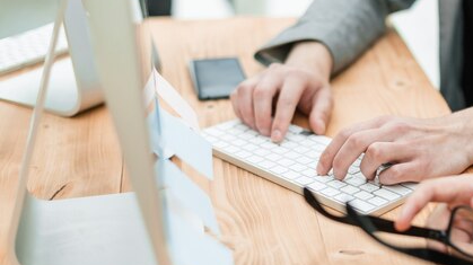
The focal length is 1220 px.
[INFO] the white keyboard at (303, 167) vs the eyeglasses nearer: the eyeglasses
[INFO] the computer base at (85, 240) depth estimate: 105.2 cm
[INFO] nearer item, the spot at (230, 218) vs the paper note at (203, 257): the paper note at (203, 257)
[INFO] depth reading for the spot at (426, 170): 114.8 cm
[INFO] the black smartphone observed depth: 142.3 cm
